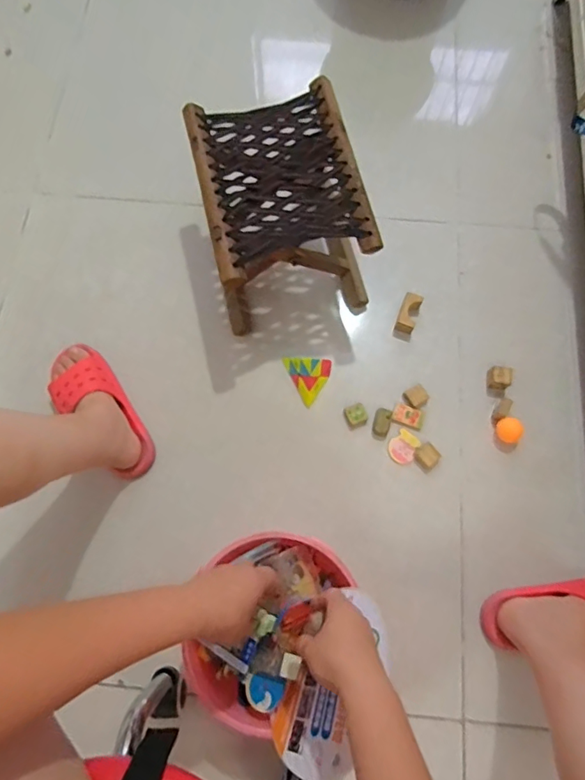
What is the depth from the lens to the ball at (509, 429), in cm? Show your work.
Edge pixels: (494, 431), (524, 431)
Real size across the view: about 4.8 cm
Size in the image = 524 - 494 = 30 px
Focal length: about 500 px
Depth = focal length * real size / size in the image = 500 * 4.8 / 30 = 80.0 cm
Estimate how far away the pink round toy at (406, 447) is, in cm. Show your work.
Edge pixels: (412, 433), (393, 462)
Real size across the view: about 5.5 cm
Size in the image = sqrt((412 - 393)^2 + (462 - 433)^2) = 35 px
Depth = focal length * real size / size in the image = 500 * 5.5 / 35 = 78.6 cm
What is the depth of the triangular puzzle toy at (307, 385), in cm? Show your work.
Edge pixels: (307, 357), (307, 408)
Real size across the view: about 8.1 cm
Size in the image = 408 - 357 = 51 px
Depth = focal length * real size / size in the image = 500 * 8.1 / 51 = 79.4 cm
